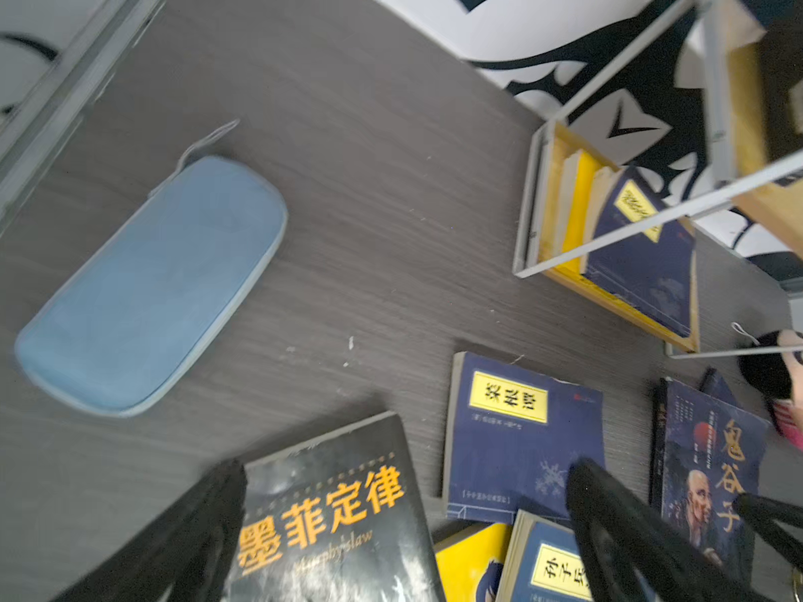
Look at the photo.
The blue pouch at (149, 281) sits 21 cm from the camera.
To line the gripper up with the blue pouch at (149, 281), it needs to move 16 cm to the left.
